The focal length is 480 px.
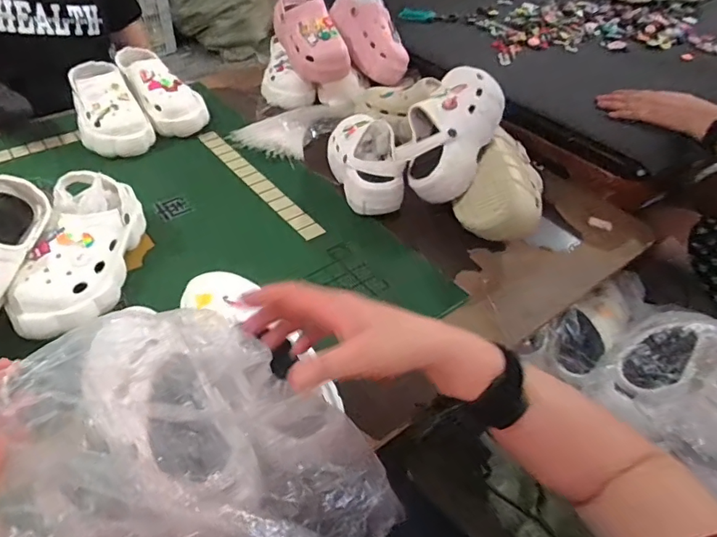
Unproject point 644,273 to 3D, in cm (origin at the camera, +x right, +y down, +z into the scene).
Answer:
(62.7, 1.1, 112.7)

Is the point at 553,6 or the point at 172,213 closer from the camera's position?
the point at 172,213

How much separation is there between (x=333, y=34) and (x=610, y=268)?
705 millimetres

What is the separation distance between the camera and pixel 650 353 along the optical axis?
0.670m

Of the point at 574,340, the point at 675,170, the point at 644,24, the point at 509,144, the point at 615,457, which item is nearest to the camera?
the point at 615,457

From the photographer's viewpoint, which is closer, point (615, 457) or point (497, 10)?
point (615, 457)

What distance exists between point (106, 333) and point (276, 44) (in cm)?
102.2

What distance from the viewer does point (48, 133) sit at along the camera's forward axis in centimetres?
92.4

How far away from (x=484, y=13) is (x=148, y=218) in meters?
1.075

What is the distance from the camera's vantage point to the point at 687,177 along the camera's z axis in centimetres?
102.1

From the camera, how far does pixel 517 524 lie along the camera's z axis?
693 mm

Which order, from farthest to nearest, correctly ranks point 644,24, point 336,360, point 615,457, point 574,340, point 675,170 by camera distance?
point 644,24 > point 675,170 > point 574,340 > point 615,457 > point 336,360

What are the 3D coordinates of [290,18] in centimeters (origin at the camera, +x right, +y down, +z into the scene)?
(-15.1, -55.0, 105.7)

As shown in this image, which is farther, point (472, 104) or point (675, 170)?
point (675, 170)

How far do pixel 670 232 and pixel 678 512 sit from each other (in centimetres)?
83.1

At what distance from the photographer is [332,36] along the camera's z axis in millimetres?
1013

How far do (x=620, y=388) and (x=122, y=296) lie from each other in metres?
0.689

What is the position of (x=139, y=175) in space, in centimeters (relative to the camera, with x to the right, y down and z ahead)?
(-41.0, -17.4, 87.5)

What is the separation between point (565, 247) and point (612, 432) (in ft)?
1.596

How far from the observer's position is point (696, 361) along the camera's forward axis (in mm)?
651

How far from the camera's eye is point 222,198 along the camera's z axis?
0.861 metres

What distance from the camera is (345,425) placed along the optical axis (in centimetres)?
42.8

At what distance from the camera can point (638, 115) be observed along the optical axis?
37.46 inches
